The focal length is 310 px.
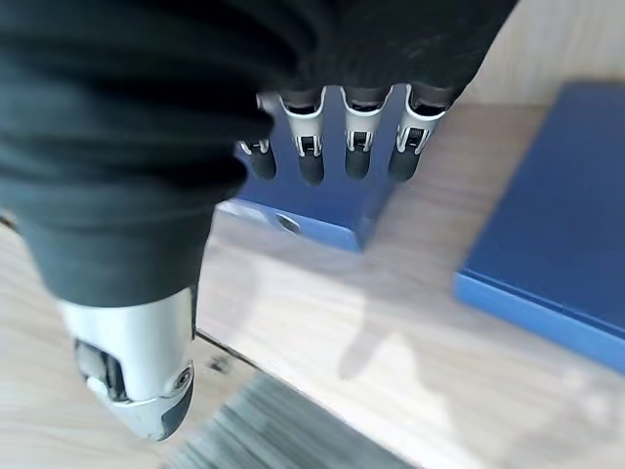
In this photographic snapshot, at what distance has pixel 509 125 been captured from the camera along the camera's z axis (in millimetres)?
334

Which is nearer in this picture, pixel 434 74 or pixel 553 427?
pixel 434 74

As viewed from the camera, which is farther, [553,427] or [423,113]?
[553,427]

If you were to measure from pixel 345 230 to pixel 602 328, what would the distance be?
7.50 inches

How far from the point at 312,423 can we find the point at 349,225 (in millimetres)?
537

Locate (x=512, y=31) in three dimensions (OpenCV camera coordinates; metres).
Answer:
(0.196, -0.197, 0.279)

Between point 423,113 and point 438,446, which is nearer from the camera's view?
point 423,113

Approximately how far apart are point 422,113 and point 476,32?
0.182 feet

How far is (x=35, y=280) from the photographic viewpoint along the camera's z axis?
0.33 m

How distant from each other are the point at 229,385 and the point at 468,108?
0.64 metres

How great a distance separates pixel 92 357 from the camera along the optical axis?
101 millimetres

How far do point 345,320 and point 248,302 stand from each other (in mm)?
107

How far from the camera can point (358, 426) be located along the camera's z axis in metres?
0.23

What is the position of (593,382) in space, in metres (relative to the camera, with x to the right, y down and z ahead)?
(0.194, 0.087, 0.199)

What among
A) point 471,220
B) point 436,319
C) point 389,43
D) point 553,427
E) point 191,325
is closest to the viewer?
point 389,43

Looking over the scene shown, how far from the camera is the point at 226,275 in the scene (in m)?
0.36

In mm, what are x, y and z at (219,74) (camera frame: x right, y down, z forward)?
(-14, -31, 55)

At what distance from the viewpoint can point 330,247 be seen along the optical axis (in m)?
0.33

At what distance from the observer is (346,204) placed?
304mm

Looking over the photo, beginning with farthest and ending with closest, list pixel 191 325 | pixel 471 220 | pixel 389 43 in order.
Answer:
1. pixel 471 220
2. pixel 191 325
3. pixel 389 43

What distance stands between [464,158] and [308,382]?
0.28 m

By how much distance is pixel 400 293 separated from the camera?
0.28 m

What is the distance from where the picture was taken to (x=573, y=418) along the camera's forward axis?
19.3 centimetres
